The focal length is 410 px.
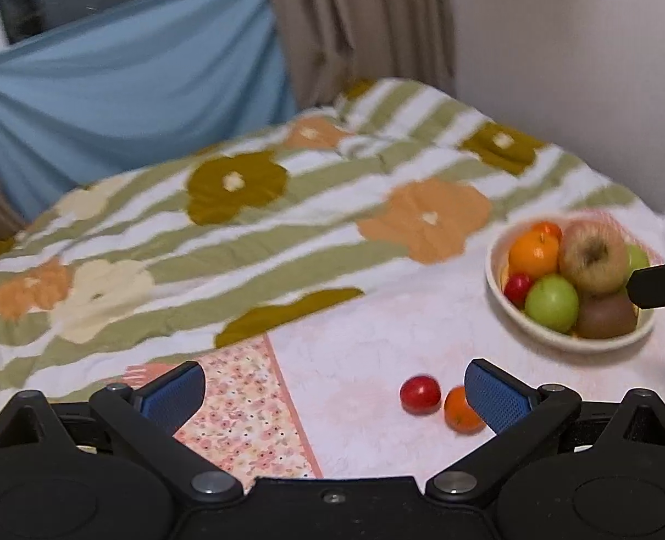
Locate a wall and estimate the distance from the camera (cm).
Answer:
[617, 28], 71.4 cm

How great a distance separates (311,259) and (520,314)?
467 mm

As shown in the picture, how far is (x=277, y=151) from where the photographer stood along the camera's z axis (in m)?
0.989

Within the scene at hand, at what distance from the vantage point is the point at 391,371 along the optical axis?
14.00 inches

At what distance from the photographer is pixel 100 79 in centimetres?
112.7

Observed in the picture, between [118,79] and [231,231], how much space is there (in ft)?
2.719

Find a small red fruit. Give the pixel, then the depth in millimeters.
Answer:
[420,394], 310 millimeters

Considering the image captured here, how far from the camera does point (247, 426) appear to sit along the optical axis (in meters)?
0.334

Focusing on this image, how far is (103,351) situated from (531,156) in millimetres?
1031

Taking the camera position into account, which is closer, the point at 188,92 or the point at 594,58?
the point at 594,58

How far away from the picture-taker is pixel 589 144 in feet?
3.287

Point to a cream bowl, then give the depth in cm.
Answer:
(499, 297), 35.5 cm

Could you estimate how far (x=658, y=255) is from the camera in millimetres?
395

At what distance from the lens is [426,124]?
1099 millimetres

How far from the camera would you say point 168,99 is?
1.278 meters

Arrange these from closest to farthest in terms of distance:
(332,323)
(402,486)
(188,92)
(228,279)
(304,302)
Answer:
(402,486) → (332,323) → (304,302) → (228,279) → (188,92)

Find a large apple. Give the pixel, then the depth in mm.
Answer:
[593, 256], 309 mm

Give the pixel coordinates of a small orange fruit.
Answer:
(460, 412)

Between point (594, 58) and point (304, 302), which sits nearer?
point (304, 302)

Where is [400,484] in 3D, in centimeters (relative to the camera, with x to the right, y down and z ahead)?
(1.1, 3.6, 6.2)

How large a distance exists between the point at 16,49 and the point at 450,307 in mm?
1503

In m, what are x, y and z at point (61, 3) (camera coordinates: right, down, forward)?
(-0.918, -0.904, 0.932)
